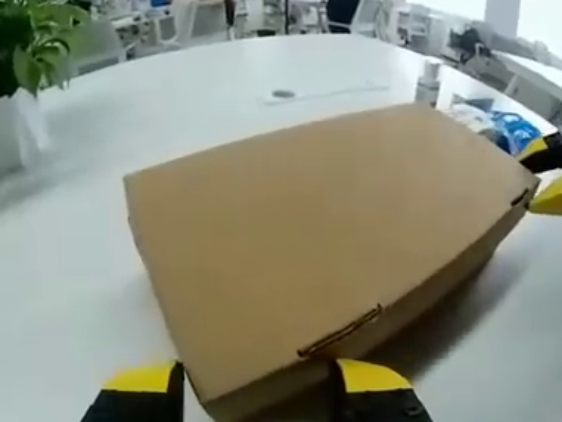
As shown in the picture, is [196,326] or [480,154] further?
[480,154]

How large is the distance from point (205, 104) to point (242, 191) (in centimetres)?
38.9

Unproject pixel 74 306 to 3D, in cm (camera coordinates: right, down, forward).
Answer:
(-16.9, 7.8, 20.8)

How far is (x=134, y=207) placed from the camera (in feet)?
0.53

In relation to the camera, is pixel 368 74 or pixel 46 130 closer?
pixel 46 130

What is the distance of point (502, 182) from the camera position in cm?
19.0

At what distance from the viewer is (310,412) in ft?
0.53

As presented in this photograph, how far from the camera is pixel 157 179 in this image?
0.18 m

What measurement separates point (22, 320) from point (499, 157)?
434 mm

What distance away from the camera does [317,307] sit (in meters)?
0.12

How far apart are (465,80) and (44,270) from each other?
40.31 inches

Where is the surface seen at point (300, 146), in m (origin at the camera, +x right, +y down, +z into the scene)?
(0.013, -0.043, 0.205)

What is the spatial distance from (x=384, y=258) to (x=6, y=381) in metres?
0.28

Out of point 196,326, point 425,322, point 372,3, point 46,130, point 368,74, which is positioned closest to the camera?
point 196,326

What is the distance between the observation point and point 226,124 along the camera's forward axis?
0.44 meters

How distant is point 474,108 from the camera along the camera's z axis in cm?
36.6

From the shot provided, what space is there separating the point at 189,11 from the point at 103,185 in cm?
199.9

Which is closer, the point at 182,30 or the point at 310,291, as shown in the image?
the point at 310,291

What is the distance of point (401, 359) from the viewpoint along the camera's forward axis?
0.619 ft

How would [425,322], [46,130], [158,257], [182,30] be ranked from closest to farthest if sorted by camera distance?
1. [158,257]
2. [425,322]
3. [46,130]
4. [182,30]

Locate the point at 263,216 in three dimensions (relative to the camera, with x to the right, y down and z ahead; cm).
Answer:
(-0.9, 0.3, 15.6)

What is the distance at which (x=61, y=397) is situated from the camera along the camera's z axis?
149 mm

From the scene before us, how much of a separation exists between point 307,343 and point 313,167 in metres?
0.11
